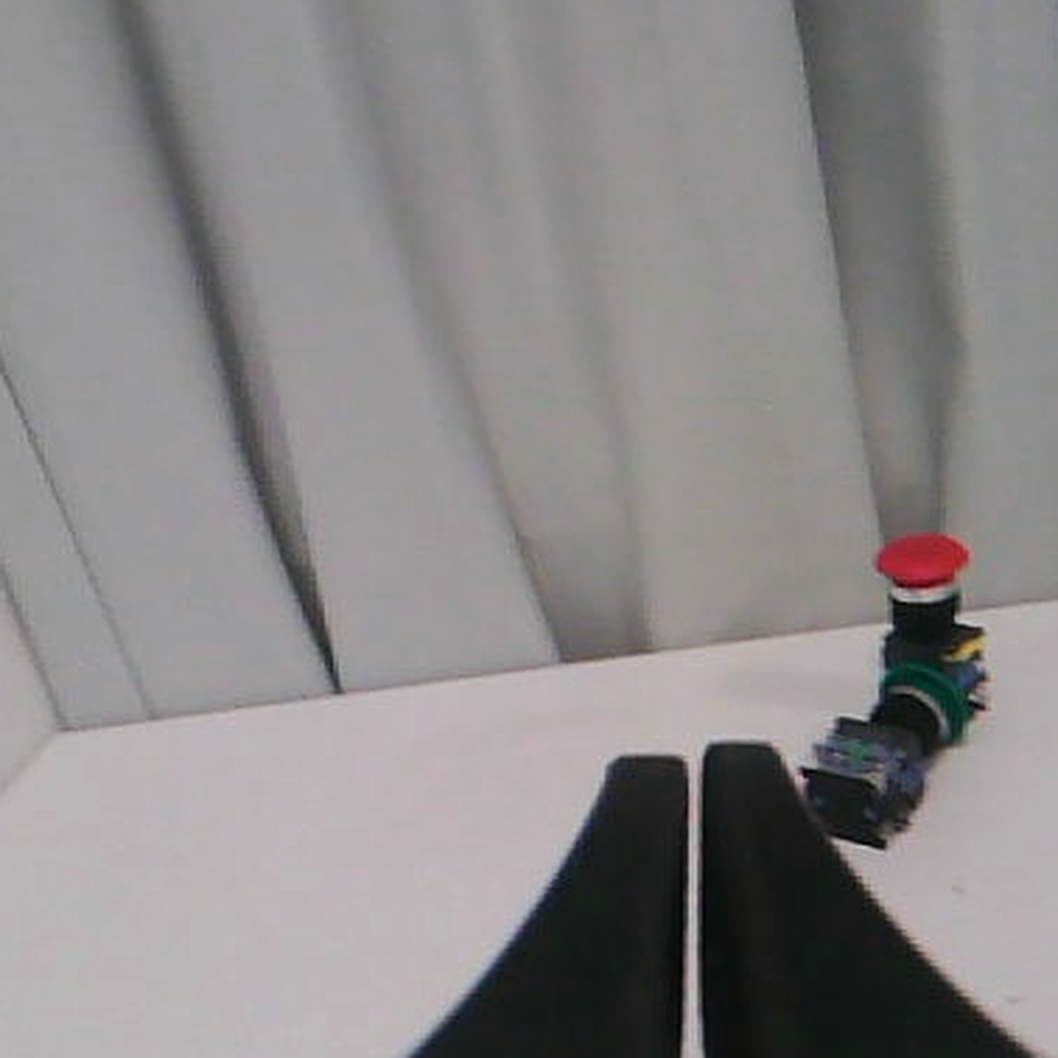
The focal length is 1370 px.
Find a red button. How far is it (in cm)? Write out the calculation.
Location: (916, 561)
Edges: (877, 567), (968, 554)
Size in the image = √((968 − 877)² + (567 − 554)²) = 92 px
Physical size ≈ 3.8 cm
Distance = focal length × physical size / size in the image = 1370 × 3.8 / 92 = 56.6 cm
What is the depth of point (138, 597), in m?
0.676
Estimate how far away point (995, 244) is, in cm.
60.0
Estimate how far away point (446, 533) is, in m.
0.665
